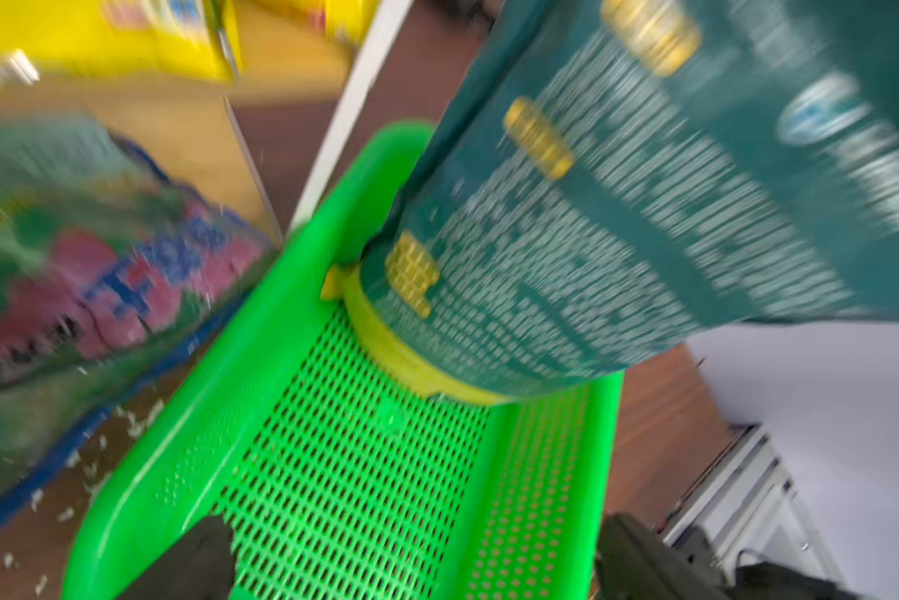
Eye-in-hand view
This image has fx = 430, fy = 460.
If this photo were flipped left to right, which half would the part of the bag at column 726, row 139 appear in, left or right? left
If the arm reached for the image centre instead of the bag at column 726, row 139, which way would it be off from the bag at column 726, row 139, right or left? left
